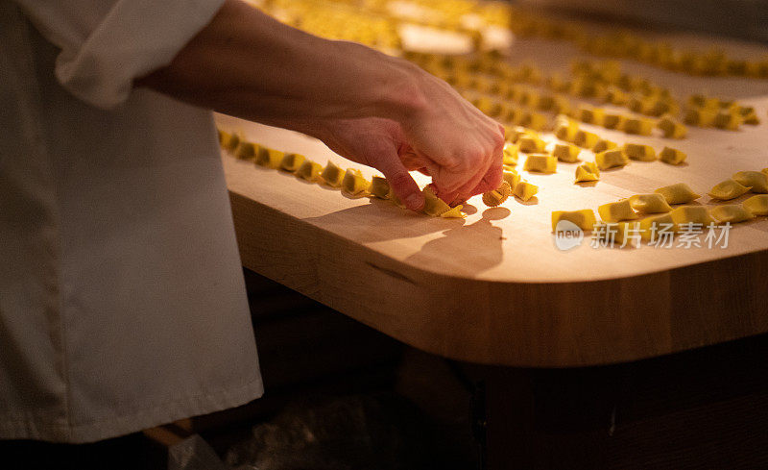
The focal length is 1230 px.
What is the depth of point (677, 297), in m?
0.841
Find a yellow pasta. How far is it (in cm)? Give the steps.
Pixel: (678, 193)
Edges: (654, 191), (700, 196)
Apparent span = √((700 - 654)² + (196 - 191)²) = 46 px
Physical span ≈ 3.7 cm
Depth = focal length × physical span / apparent span = 1230 × 3.7 / 46 = 98.9 cm
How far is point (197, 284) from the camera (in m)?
0.861
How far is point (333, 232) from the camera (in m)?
0.924
